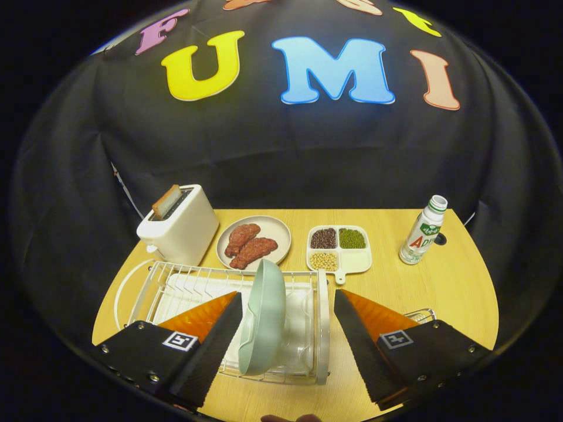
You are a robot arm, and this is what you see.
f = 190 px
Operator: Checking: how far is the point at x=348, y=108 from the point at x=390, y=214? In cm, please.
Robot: roughly 40.0 centimetres
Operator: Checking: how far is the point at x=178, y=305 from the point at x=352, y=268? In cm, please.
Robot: roughly 41.3 centimetres
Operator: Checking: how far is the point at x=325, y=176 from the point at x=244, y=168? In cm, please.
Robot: roughly 27.5 centimetres
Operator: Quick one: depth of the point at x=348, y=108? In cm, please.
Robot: roughly 46.3 centimetres
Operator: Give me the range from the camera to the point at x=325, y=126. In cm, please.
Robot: roughly 51.5 centimetres
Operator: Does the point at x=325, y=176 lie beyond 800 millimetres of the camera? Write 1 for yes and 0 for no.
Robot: 0
